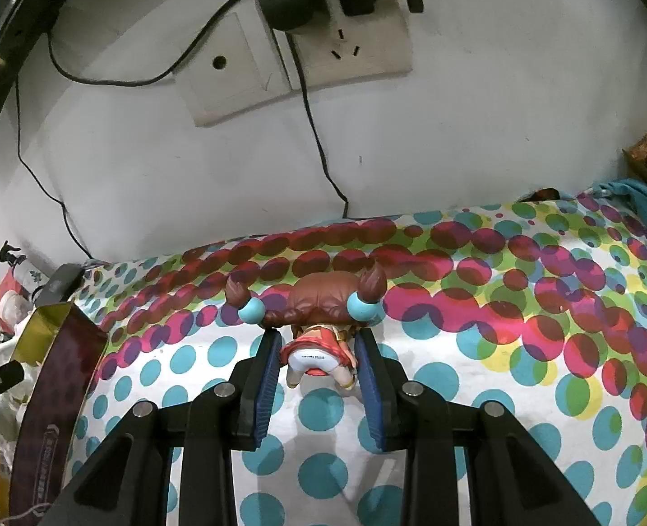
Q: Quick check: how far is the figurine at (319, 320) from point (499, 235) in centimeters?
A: ~15.7 cm.
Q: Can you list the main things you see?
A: Gripper jaws, a small figurine, dotted cloth, wall sockets, cables, an open box
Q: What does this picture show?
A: My black gripper jaws are on either side of a small brown-haired figurine, above a colourful dotted cloth next to a white wall.
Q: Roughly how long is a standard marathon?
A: A standard marathon is about 42.2 kilometres long.
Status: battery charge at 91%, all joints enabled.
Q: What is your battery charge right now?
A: My battery charge is at 91%.
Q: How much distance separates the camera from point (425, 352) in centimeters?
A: ~13.6 cm.
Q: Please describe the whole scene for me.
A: A surface covered with a white cloth with colourful dots sits against a white wall with sockets and black cables. A small figurine with brown hair and a red outfit is between my two black gripper jaws. An open box and some other items are off to the left.
